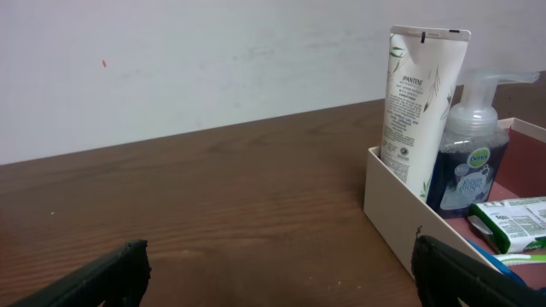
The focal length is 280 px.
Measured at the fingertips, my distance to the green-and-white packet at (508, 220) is 29.4 centimeters.
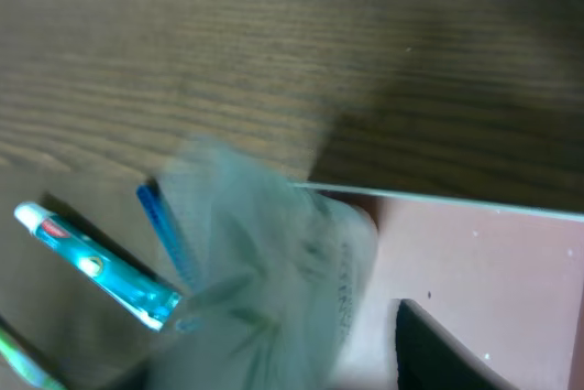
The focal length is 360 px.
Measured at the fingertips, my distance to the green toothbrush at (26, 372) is 33.2 centimeters.
